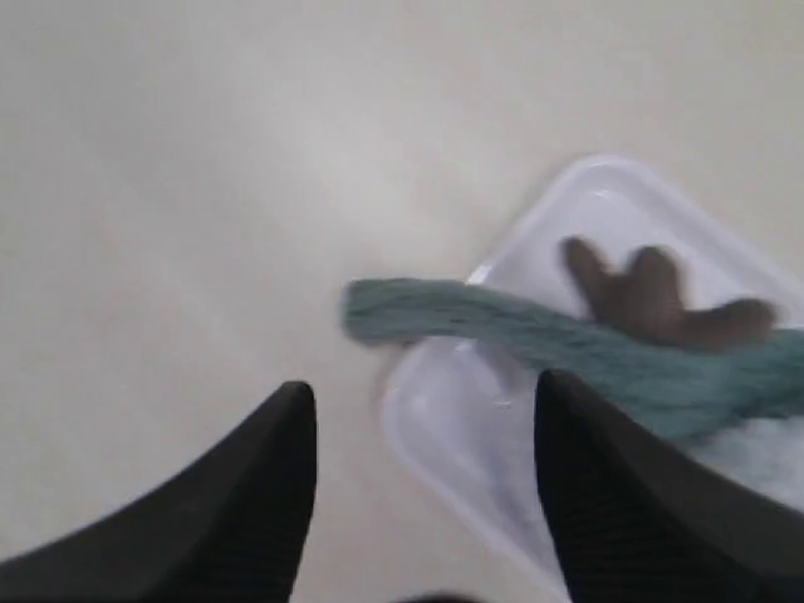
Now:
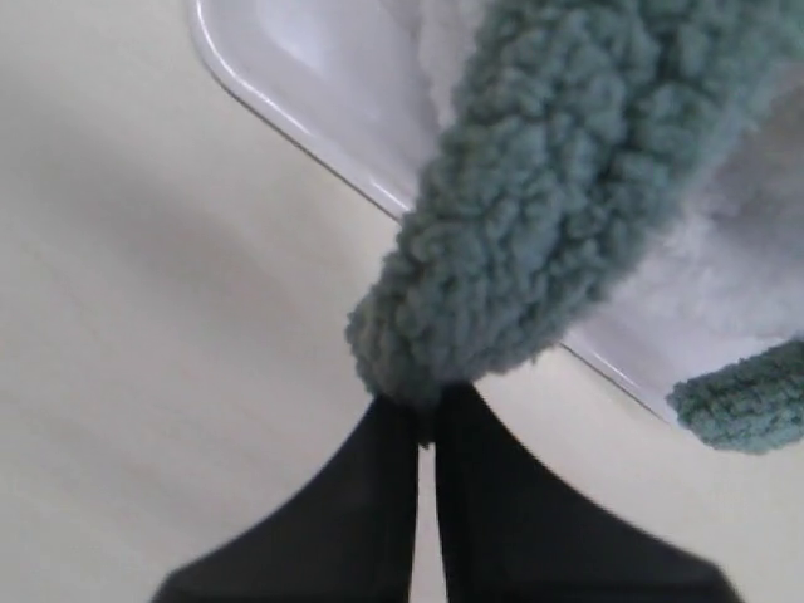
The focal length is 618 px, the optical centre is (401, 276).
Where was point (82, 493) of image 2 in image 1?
out of view
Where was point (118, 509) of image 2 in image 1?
out of view
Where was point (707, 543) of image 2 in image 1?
out of view
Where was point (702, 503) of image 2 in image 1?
out of view
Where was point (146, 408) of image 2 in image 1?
out of view
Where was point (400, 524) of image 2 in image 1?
on the gripper
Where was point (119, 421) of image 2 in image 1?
out of view
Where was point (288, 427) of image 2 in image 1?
out of view
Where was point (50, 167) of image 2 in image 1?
[358, 443]
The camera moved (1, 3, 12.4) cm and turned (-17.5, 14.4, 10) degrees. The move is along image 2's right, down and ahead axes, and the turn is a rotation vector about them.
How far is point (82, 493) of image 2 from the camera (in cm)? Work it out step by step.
Same point in image 1: out of view, so can't triangulate
Depth by eye: about 20.4 cm
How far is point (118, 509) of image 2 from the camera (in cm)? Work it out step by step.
Same point in image 1: out of view, so can't triangulate
Depth by eye: about 20.8 cm
